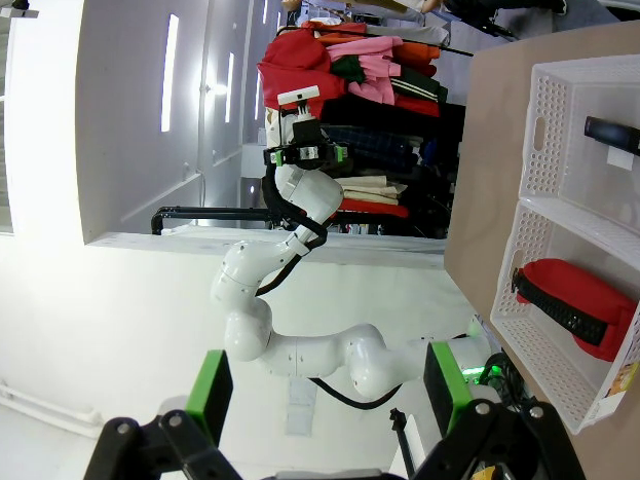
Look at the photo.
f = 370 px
* **spatial distance the surface at (467, 178) to the surface at (77, 84) (metres):** 2.0
* **more remote of the surface at (467, 178) and the surface at (150, 391):** surface at (150, 391)
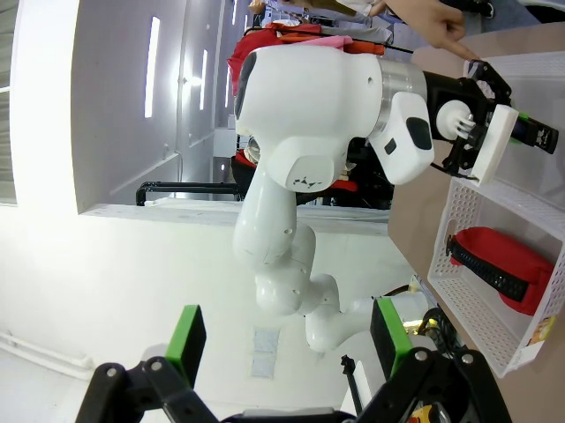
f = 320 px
* **spatial distance the surface at (80, 197) to the surface at (281, 334) (metres):** 1.7
* **more remote of the surface at (59, 343) and the surface at (517, 402):** surface at (59, 343)
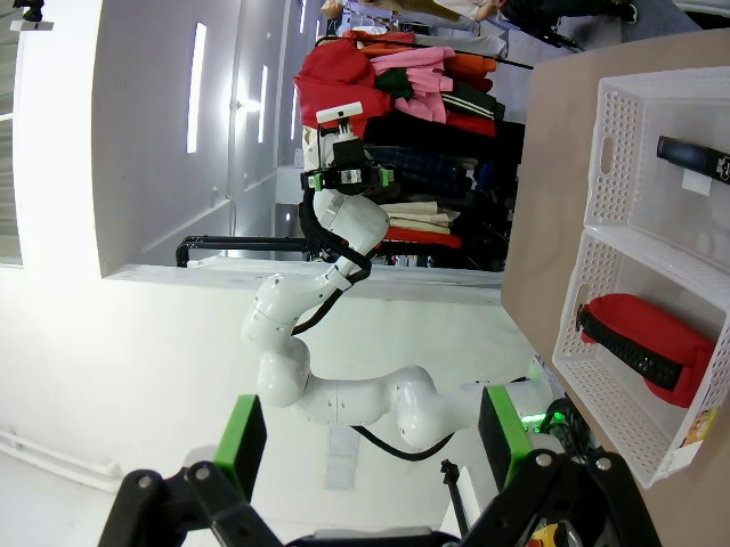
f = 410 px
* **spatial distance the surface at (157, 150) to the surface at (424, 296) (metres):** 2.0
* **more remote of the surface at (245, 117) and the surface at (157, 150):** surface at (245, 117)
